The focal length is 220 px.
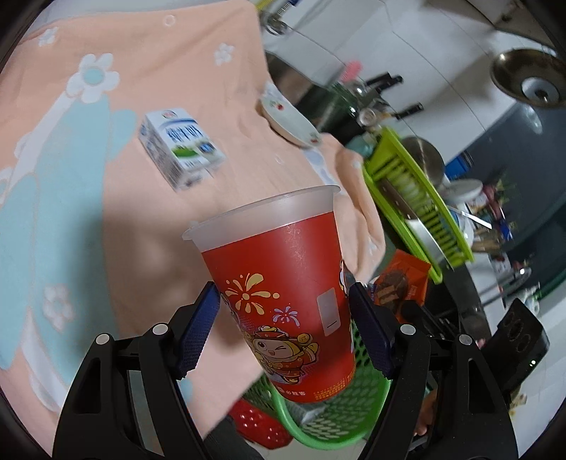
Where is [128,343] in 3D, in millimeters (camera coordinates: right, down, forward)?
(-65, 48, 64)

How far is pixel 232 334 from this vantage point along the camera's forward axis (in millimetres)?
184

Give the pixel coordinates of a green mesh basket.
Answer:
(329, 421)

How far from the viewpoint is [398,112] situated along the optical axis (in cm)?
61.3

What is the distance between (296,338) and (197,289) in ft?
0.433

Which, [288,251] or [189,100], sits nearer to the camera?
[288,251]

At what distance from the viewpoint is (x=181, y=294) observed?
0.576 feet

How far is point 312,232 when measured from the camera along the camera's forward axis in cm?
8.5

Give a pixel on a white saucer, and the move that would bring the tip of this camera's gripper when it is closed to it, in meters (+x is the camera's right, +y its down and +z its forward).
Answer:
(290, 120), offset (0.016, -0.313, 0.386)

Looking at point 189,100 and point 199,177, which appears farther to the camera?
point 189,100

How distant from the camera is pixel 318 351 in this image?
9.0cm

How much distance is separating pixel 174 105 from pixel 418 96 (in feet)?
2.433

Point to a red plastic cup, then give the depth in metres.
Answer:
[283, 294], 0.085 metres

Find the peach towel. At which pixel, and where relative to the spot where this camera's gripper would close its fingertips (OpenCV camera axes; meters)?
(159,71), offset (-0.219, -0.312, 0.131)

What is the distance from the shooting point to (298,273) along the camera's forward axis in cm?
8.5

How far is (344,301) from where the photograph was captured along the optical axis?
0.325 feet

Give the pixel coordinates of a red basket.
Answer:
(258,425)

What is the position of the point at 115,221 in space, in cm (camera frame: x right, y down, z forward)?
(-16.4, -0.7, 16.6)

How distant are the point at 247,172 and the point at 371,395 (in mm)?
456

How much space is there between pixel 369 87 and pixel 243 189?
2.189 ft

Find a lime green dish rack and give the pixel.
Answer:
(414, 195)

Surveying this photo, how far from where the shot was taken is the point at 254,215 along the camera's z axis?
0.255 feet

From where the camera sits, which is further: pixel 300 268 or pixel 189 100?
pixel 189 100
